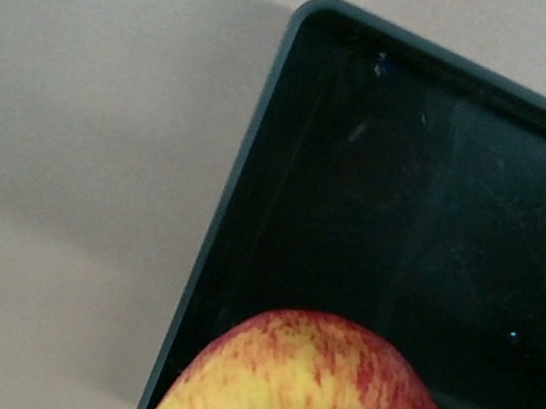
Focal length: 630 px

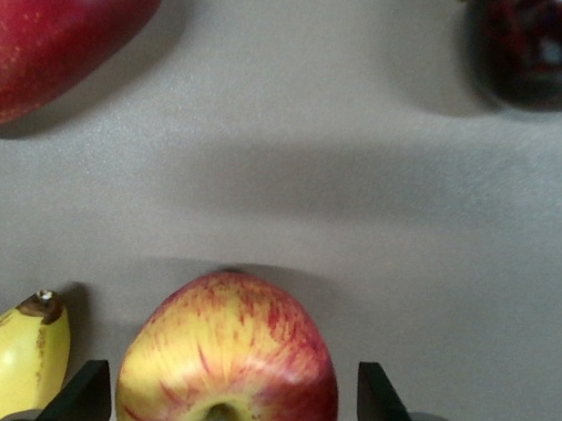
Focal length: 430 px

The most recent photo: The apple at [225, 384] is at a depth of 11.6 cm.
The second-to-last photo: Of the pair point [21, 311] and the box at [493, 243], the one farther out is point [21, 311].
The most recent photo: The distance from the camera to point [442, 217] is 18.0 cm.
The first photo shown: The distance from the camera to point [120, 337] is 38.1 cm.
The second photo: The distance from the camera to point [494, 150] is 17.7 cm.
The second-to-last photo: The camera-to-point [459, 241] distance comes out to 32.4 cm.
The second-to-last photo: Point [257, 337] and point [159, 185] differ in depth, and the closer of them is point [257, 337].
